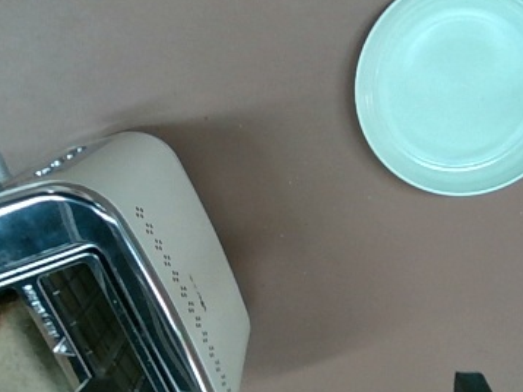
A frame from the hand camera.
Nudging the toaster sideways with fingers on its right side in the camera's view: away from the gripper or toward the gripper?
Away from the gripper.
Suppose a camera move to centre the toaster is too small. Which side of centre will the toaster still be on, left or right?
Left.
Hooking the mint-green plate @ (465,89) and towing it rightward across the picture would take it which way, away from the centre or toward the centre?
Away from the centre.
